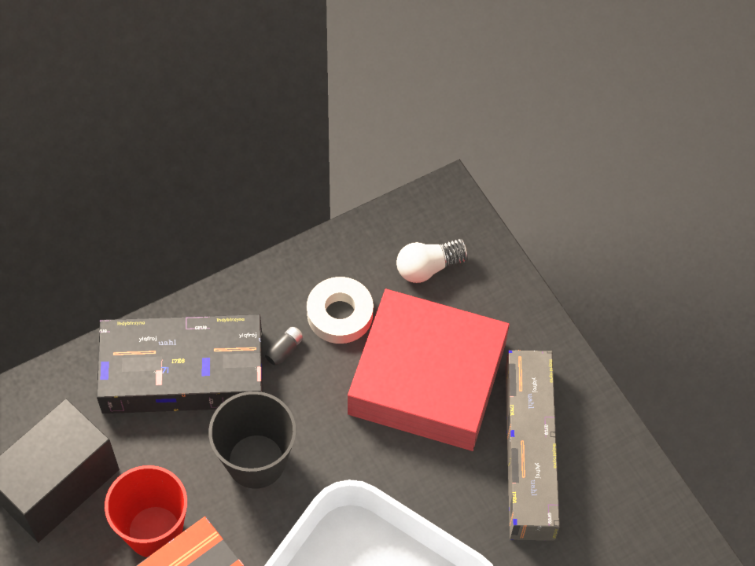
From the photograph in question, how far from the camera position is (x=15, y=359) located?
2.290 meters

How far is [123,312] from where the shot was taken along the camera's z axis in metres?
2.342

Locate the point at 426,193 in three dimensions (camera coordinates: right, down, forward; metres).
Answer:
(0.054, -0.099, 1.732)

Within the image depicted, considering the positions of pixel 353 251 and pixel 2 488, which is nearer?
pixel 2 488

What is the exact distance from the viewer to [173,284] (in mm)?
2350

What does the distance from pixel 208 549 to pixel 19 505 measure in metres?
0.183

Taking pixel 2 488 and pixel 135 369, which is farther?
pixel 135 369

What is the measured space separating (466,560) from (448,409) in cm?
15.3

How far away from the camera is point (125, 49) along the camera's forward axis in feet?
6.065

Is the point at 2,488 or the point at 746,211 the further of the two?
the point at 746,211

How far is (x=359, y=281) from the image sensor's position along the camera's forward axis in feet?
5.498

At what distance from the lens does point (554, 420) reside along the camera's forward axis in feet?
5.109

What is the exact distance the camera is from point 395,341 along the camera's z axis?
5.212 feet

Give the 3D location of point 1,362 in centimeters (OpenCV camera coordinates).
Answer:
(-54.8, 11.6, 227.8)

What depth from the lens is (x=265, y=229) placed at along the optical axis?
2.360 meters

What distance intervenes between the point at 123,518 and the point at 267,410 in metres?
0.173

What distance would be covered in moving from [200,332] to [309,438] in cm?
15.5
